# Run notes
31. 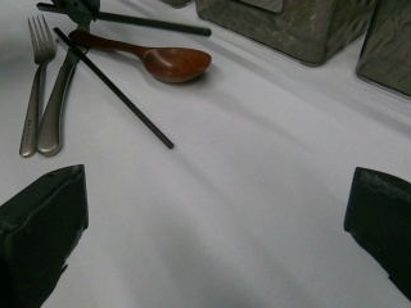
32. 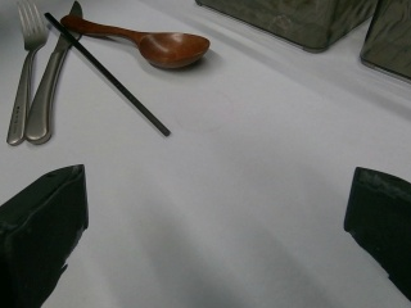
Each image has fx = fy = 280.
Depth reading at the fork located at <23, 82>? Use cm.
That's 23.2 centimeters.
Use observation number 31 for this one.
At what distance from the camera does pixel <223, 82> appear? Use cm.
22.2 centimeters, roughly.
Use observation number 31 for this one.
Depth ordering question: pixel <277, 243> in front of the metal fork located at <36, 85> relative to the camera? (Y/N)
Y
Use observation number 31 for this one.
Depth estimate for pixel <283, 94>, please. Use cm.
Its depth is about 20.4 centimeters.
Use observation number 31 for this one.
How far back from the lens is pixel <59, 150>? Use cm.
I'd estimate 20.1 centimeters.
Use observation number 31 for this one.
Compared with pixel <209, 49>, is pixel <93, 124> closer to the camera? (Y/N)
Y
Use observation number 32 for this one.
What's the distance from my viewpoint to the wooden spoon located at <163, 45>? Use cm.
Its depth is about 21.2 centimeters.
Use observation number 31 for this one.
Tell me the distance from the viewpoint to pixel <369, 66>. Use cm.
It's 19.6 centimeters away.
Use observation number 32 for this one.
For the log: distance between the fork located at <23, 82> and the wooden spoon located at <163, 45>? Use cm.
The distance is about 12.9 centimeters.
